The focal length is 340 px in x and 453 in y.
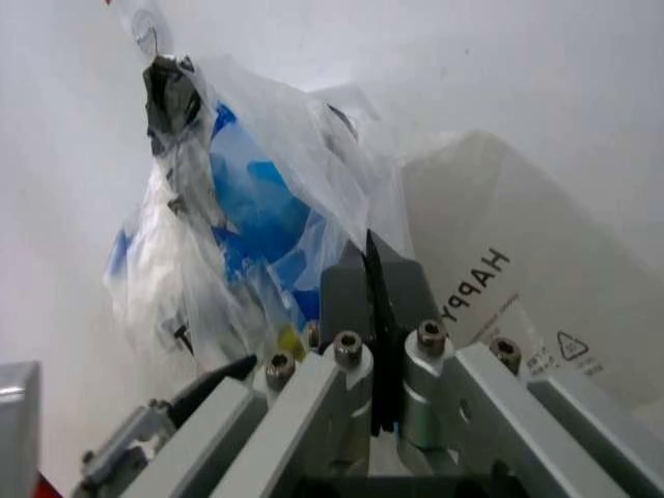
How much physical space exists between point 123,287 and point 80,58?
185mm

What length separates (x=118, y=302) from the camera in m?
0.375

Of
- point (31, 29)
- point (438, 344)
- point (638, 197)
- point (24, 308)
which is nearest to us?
point (438, 344)

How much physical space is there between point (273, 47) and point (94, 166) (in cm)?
25.4

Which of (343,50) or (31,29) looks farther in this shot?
(31,29)

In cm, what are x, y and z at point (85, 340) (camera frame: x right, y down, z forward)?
(-38.0, 10.7, 52.2)

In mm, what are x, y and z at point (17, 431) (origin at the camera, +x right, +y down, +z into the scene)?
(-126, 55, 136)

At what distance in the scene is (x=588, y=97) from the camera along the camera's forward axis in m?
0.255

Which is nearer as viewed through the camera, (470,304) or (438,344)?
(438,344)

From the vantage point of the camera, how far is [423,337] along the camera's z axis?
8.7cm

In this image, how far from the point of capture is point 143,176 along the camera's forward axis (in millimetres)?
382

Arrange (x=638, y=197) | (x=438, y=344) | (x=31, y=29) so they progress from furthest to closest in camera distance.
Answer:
(x=31, y=29)
(x=638, y=197)
(x=438, y=344)

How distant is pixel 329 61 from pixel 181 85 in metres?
0.137

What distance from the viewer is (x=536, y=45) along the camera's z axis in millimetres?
251

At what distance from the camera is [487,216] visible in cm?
30.4

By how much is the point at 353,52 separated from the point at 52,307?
53.7 centimetres

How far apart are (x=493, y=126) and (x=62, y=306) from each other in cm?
60.2

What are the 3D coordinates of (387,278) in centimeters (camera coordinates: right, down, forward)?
(1.9, 0.7, 11.0)

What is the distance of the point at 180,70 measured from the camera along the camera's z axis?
308 millimetres

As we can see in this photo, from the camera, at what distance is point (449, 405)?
81 millimetres

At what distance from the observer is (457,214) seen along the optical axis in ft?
1.009

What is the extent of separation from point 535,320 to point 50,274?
0.629 metres

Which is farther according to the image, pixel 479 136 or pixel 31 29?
pixel 31 29
